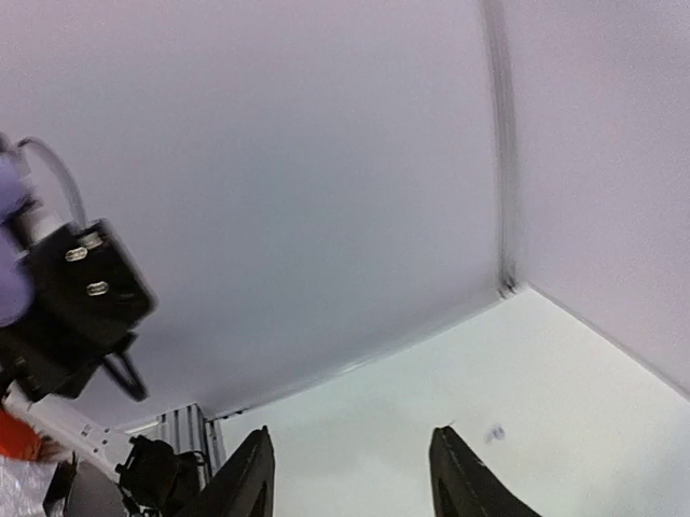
(1) Checking: how far is the spot at column 457, row 169 from my camera right now, in cm? Digits only.
Solution: 64.8
(2) Distance, the spot at column 289, row 29 to the spot at column 258, row 456, in cm? Digits only.
Solution: 52.7
(3) Give the depth of the spot at column 257, row 380 relative to the camera. In cm, please. Digits only.
Solution: 66.9
